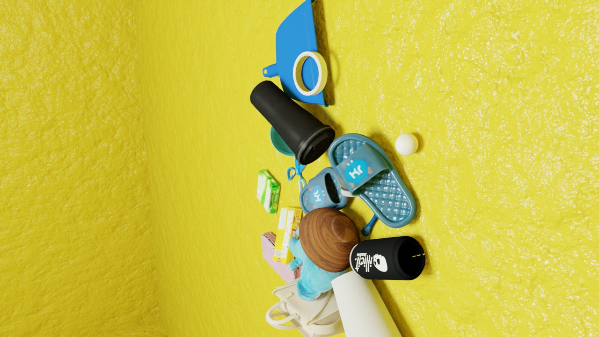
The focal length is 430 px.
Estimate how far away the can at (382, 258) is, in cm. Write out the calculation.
Edge pixels: (349, 258), (425, 258)
True span across the view ≈ 14.8 cm
Span in pixels = 425 - 349 = 76 px
Depth = focal length × true span / span in pixels = 430 × 14.8 / 76 = 83.7 cm
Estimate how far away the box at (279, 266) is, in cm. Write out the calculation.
Edge pixels: (261, 235), (295, 279)
True span across the view ≈ 16.4 cm
Span in pixels = √((295 - 261)² + (279 - 235)²) = 56 px
Depth = focal length × true span / span in pixels = 430 × 16.4 / 56 = 125.9 cm
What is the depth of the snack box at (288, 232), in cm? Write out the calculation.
Edge pixels: (291, 207), (282, 263)
True span across the view ≈ 15.5 cm
Span in pixels = √((291 - 282)² + (263 - 207)²) = 57 px
Depth = focal length × true span / span in pixels = 430 × 15.5 / 57 = 116.9 cm
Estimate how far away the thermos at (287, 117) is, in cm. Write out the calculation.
Edge pixels: (256, 85), (323, 153)
True span across the view ≈ 22.0 cm
Span in pixels = √((323 - 256)² + (153 - 85)²) = 95 px
Depth = focal length × true span / span in pixels = 430 × 22.0 / 95 = 99.6 cm
